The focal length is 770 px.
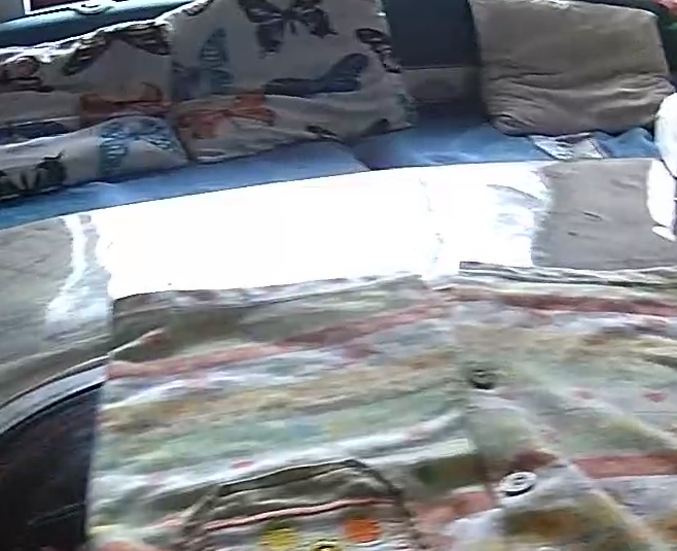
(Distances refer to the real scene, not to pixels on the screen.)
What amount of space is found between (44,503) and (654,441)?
0.790 ft

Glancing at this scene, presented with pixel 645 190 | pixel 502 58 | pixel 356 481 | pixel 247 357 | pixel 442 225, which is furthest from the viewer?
pixel 502 58

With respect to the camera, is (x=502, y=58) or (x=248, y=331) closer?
(x=248, y=331)

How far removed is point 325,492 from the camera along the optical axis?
26.3 centimetres

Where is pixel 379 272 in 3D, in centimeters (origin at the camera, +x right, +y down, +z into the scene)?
(2.2, -0.2, 42.6)

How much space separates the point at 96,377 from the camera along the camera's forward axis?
34.2 cm

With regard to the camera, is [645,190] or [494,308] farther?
[645,190]

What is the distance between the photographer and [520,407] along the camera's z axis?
1.009ft

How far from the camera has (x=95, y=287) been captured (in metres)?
0.424

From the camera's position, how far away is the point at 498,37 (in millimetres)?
1989

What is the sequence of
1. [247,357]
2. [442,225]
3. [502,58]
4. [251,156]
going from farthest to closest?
[502,58]
[251,156]
[442,225]
[247,357]

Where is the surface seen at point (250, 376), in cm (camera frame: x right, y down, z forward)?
(-3.9, 4.5, 33.8)

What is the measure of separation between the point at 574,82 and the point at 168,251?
5.777 ft

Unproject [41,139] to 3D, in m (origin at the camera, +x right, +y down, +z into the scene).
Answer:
(-0.647, -0.330, 1.616)

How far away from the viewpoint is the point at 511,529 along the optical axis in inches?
9.48

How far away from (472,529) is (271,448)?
87 mm

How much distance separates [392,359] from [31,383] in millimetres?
168

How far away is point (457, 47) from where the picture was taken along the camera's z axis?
2019 millimetres

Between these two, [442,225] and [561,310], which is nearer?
[561,310]

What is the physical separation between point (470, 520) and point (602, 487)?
0.053m

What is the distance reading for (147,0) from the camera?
1.833m

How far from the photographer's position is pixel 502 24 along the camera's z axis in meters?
1.980

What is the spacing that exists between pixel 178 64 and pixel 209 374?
1557 mm
